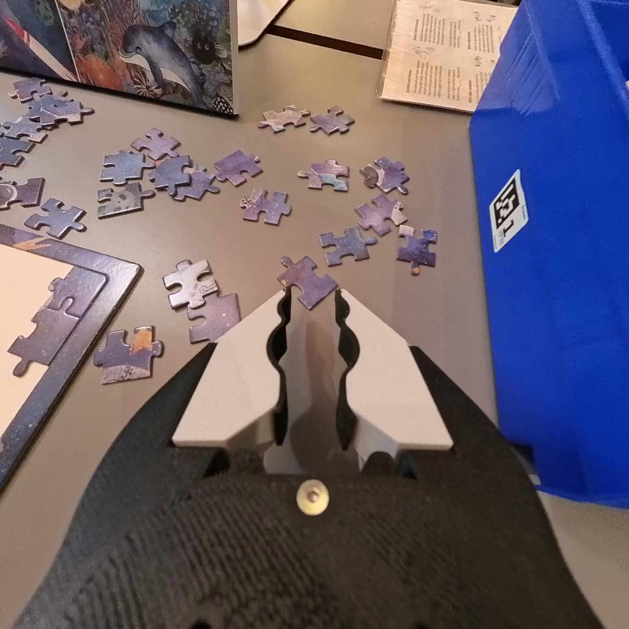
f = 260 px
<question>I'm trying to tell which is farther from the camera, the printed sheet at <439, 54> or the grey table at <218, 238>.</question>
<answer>The printed sheet.</answer>
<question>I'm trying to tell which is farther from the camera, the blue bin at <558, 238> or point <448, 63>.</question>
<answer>Point <448, 63>.</answer>
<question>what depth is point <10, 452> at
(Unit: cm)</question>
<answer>13.7 cm.</answer>
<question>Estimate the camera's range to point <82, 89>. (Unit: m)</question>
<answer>0.250 m.</answer>
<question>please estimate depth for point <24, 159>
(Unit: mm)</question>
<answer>215 mm.</answer>
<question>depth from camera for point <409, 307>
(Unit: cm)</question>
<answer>17.5 cm.</answer>
